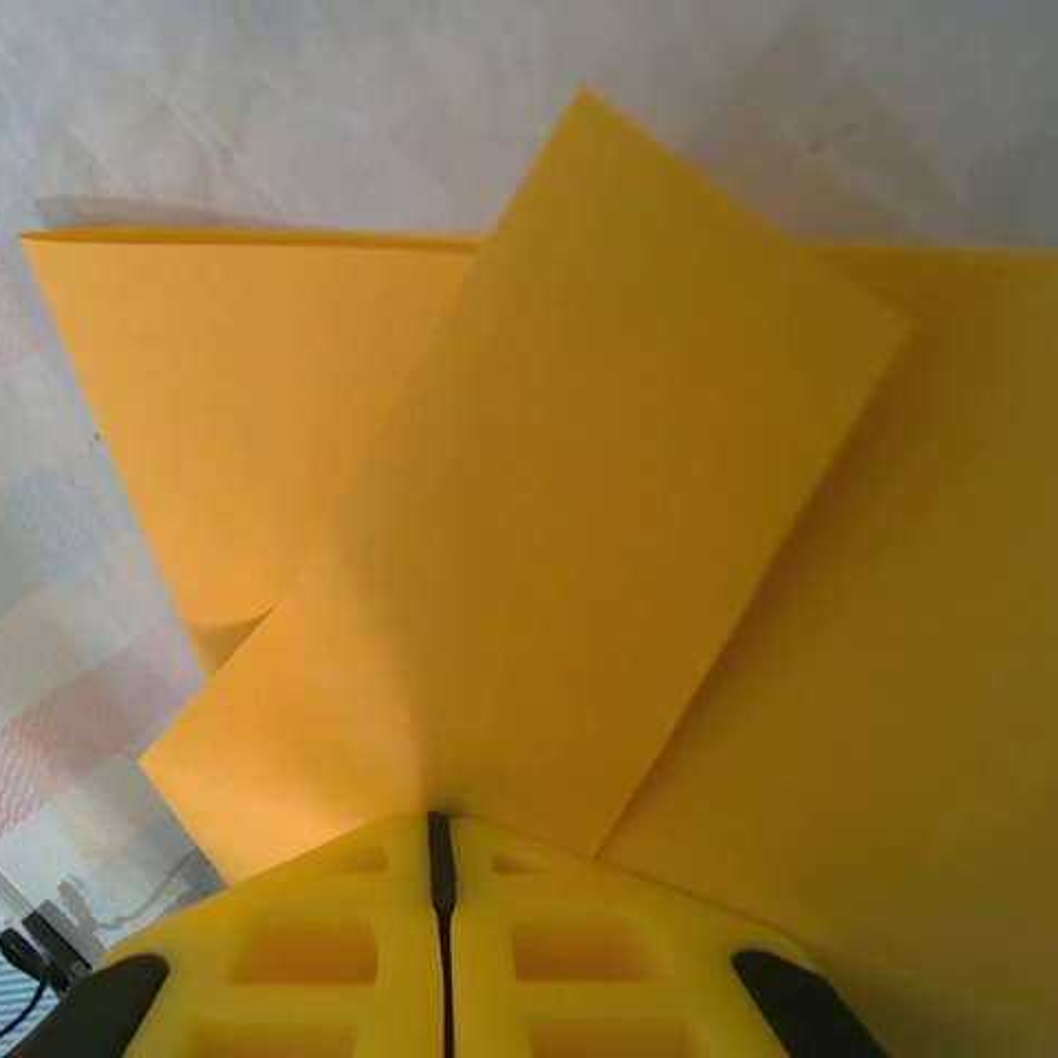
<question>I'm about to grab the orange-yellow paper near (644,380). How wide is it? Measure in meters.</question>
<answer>approx. 0.027 meters</answer>
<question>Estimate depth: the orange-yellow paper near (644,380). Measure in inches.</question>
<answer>approx. 1.8 inches</answer>
